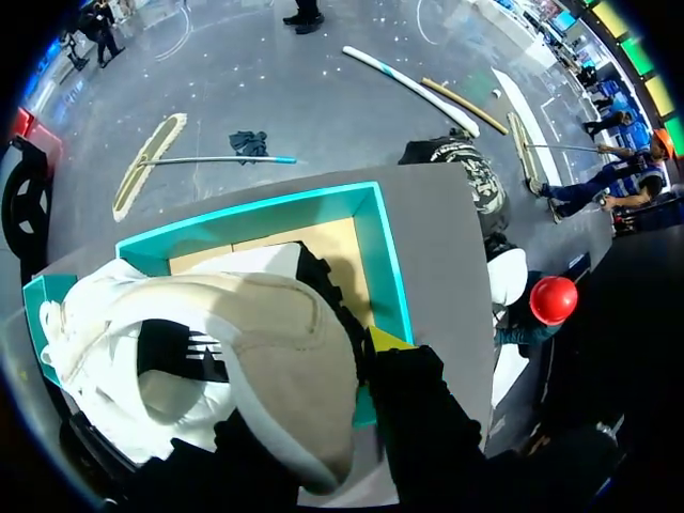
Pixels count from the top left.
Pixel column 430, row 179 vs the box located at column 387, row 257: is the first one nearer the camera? No.
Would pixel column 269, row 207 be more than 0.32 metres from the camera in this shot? No.
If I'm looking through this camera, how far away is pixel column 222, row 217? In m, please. ~0.225 metres.
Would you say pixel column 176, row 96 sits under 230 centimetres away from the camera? Yes.
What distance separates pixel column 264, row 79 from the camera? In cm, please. ~119.0 centimetres.
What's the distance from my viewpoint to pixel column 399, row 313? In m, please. ~0.250 metres.
